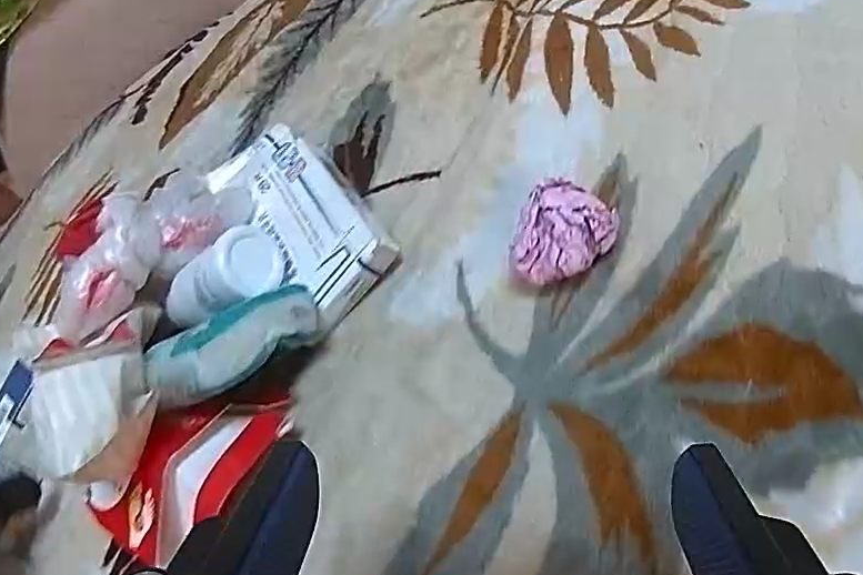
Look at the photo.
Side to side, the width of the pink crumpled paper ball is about 3 centimeters.
